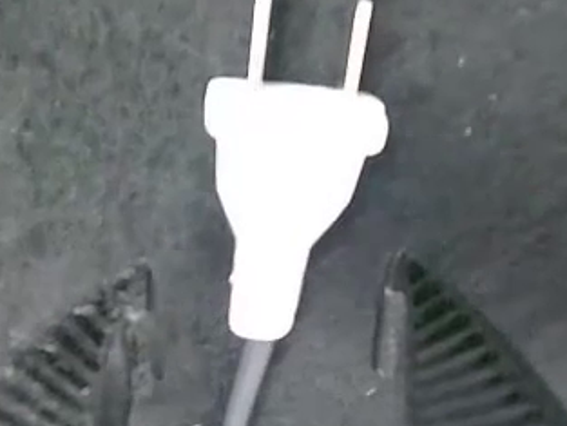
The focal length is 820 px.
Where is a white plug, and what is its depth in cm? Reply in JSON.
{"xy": [294, 142], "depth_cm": 11.2}
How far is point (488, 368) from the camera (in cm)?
10.3
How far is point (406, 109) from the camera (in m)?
0.118
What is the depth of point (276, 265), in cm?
12.0
